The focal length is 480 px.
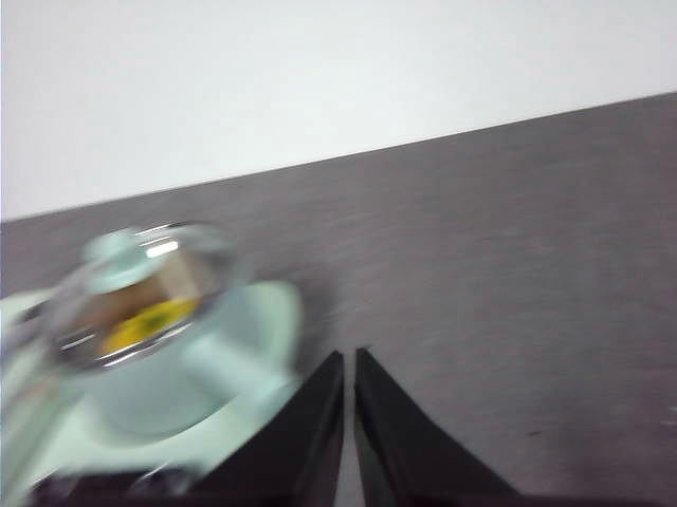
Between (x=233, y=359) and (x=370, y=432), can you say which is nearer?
(x=370, y=432)

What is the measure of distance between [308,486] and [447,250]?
1.607 ft

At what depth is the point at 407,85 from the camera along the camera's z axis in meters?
0.729

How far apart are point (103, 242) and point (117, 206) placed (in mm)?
568

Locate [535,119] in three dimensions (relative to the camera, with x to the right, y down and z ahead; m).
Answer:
(0.294, -0.206, 0.746)

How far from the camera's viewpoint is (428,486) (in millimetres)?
67

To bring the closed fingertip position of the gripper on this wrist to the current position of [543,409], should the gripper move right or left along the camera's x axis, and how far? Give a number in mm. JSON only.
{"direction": "right", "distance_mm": 150}

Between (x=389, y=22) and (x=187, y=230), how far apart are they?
1.497 feet

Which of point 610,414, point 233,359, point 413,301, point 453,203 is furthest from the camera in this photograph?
point 453,203

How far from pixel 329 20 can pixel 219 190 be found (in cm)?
32.2

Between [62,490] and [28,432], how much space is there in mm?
77

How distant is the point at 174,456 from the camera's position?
347mm

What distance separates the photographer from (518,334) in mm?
431

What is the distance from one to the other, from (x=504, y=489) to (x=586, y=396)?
351mm

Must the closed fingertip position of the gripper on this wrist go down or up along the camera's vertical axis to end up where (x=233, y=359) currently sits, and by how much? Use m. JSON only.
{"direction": "down", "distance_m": 0.044}

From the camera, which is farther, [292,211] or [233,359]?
[292,211]

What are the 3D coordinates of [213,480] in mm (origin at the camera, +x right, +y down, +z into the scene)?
(-20, 33, 70)

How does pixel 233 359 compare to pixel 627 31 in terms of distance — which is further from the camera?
pixel 627 31

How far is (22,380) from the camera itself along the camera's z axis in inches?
15.26

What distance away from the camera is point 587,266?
47.6 centimetres

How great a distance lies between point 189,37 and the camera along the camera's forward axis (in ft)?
2.348

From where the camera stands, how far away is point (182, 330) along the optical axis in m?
0.328

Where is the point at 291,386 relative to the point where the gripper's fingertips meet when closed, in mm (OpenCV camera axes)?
(-36, 55, 177)

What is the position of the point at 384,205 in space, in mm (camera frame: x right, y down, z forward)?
(52, -64, 655)

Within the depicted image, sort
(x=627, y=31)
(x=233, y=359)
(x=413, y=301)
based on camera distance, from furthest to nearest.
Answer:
(x=627, y=31) > (x=413, y=301) > (x=233, y=359)

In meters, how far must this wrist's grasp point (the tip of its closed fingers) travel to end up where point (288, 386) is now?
0.186

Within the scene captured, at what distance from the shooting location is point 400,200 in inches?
25.79
